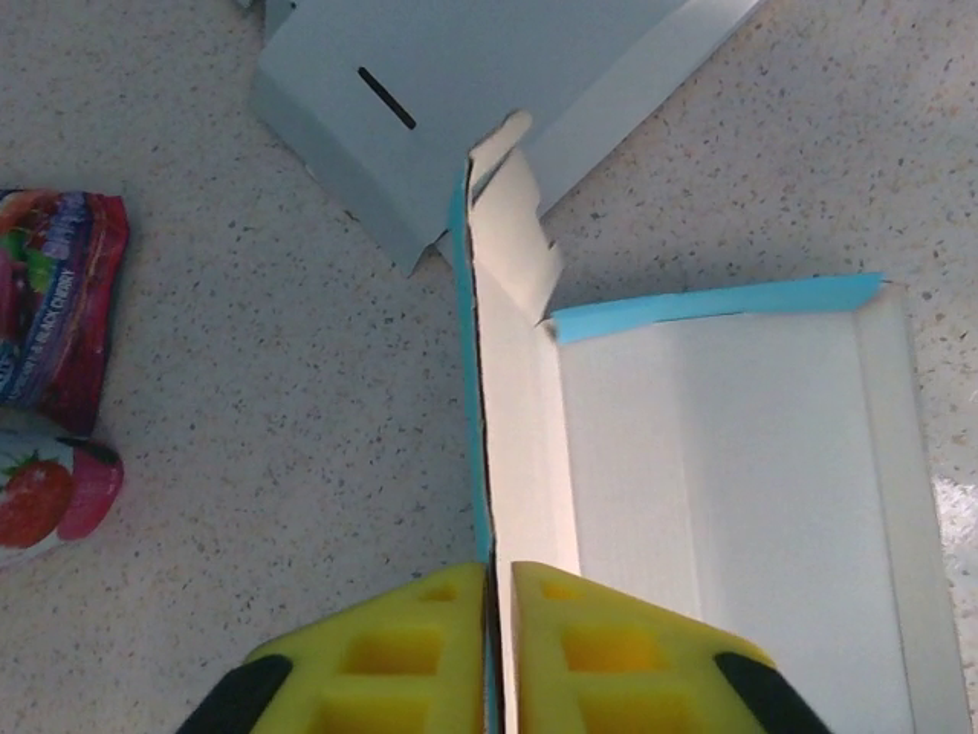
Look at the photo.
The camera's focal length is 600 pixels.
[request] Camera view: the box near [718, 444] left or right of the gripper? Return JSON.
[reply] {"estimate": "right"}
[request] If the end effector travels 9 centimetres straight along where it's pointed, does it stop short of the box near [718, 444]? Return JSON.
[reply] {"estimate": true}
